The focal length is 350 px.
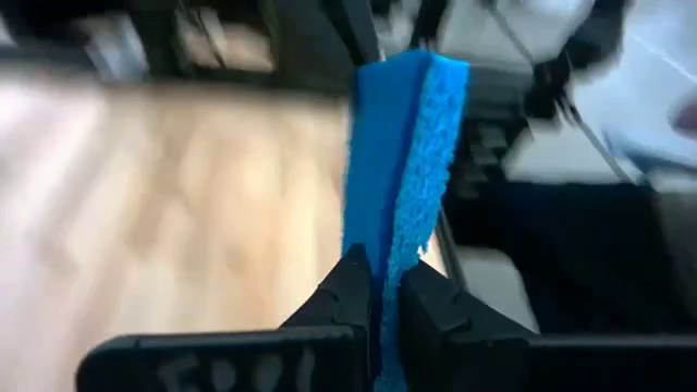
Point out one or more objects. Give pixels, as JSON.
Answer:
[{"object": "sponge", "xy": [402, 142]}]

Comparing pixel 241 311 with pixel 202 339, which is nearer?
pixel 202 339

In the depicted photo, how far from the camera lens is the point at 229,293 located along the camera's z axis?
1.119 ft

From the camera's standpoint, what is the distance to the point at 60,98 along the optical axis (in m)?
0.481

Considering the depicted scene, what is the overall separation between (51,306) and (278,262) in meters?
0.201

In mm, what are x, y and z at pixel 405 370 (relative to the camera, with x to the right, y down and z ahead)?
(13, 41, 83)

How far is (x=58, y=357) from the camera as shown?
28.9cm

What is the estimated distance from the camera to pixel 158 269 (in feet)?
1.131

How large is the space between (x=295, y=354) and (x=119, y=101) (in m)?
0.594

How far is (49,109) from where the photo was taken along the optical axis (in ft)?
1.518

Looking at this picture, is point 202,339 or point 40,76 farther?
point 40,76

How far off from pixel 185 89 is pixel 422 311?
577mm

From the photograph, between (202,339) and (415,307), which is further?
(415,307)

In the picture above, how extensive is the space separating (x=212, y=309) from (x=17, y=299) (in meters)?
0.168

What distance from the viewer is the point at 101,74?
0.528 metres

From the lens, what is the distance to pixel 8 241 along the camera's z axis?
33.7 centimetres

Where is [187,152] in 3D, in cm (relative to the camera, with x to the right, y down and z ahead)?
(-21.6, -6.1, 46.4)

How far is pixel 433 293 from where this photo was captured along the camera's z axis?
0.074 meters
